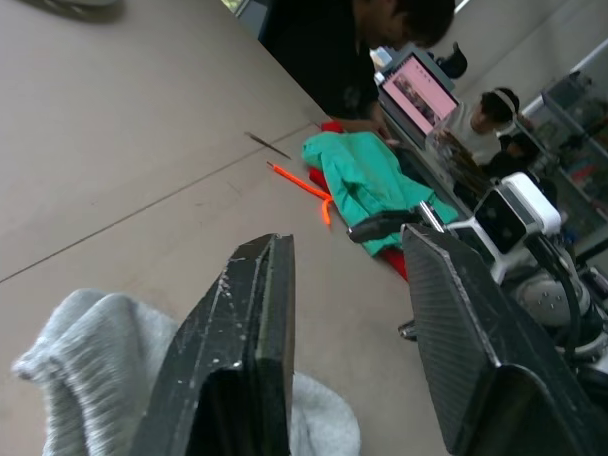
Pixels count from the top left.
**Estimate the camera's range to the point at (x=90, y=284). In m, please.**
I'd say 0.211 m.

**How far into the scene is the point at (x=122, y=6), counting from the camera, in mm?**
That's 436 mm.

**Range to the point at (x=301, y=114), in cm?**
62.8 cm, roughly.

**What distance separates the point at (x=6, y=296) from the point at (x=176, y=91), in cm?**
Estimated: 28.2 cm.

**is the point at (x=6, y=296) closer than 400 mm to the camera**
Yes.

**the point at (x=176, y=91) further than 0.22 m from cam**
Yes.

